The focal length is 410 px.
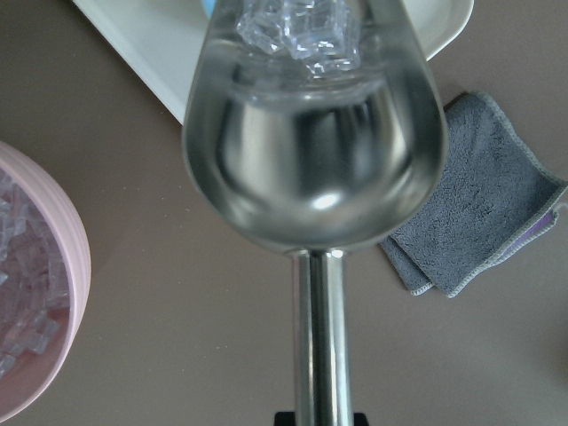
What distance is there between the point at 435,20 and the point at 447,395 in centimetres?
31.4

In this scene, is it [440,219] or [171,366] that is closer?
[440,219]

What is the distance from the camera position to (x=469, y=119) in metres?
0.303

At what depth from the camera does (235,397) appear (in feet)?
1.184

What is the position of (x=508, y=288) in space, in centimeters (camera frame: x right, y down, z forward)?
(18.9, 6.6, 34.8)

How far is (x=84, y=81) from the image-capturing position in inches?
11.72

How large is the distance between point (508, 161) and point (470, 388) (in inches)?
8.03

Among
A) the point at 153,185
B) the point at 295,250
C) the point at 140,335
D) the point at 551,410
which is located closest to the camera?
the point at 295,250

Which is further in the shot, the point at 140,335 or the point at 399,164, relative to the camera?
the point at 140,335

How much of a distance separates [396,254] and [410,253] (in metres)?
0.011

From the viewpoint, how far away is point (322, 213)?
12.8cm

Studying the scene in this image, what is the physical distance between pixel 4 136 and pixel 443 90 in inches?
12.97

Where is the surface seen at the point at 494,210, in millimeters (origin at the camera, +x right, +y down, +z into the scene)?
(166, -1, 325)

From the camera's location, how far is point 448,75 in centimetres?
30.8

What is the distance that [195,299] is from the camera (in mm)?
339

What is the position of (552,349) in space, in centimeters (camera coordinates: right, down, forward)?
(23.7, 12.2, 36.3)

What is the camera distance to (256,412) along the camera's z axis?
1.197ft

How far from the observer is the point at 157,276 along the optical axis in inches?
13.13

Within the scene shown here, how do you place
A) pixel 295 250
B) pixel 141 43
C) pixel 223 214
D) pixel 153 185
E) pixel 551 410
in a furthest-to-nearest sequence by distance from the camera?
pixel 551 410
pixel 153 185
pixel 141 43
pixel 223 214
pixel 295 250

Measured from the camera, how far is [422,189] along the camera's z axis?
158 mm

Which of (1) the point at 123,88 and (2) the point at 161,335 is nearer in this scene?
(1) the point at 123,88

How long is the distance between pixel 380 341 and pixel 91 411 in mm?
259

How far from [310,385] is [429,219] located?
0.813 ft
